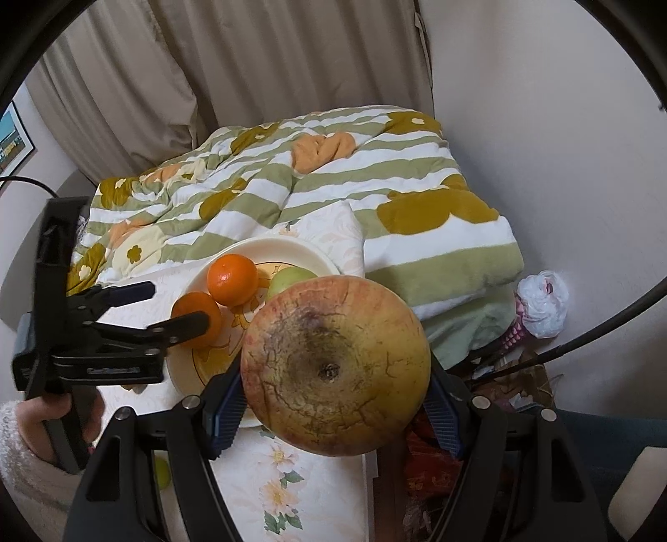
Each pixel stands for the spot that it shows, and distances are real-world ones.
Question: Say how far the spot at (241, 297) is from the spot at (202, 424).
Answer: 18.9 centimeters.

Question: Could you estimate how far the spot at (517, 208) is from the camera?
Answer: 58.2 centimeters.

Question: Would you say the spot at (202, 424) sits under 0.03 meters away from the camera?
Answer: No.

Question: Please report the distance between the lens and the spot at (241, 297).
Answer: 24.5 centimeters.

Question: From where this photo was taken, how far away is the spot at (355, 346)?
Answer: 7.6 centimeters.

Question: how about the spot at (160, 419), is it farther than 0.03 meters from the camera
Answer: Yes.

